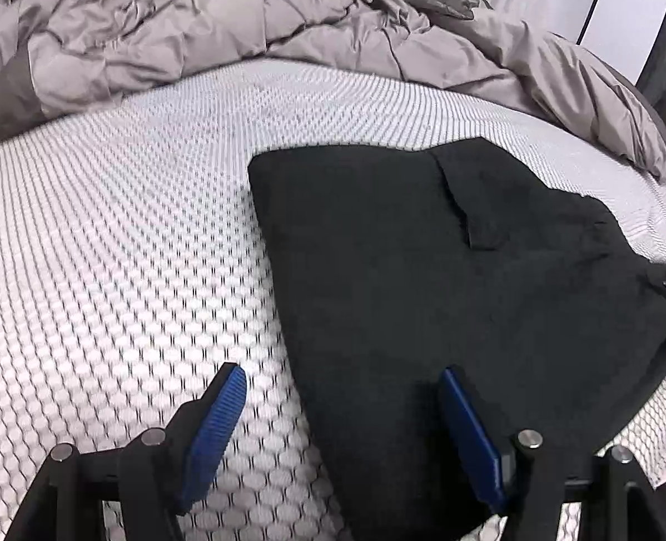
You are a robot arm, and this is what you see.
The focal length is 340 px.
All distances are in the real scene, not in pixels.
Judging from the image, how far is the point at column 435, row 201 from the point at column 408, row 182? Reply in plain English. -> The point at column 435, row 201 and the point at column 408, row 182 sit about 2.5 cm from each other.
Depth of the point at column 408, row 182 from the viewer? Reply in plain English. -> In camera coordinates, the point at column 408, row 182 has a depth of 24.9 cm.
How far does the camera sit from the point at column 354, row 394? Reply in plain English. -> The point at column 354, row 394 sits 13.9 cm from the camera.
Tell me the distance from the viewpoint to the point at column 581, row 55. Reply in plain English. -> The camera's distance to the point at column 581, row 55 comes out to 53.7 cm.
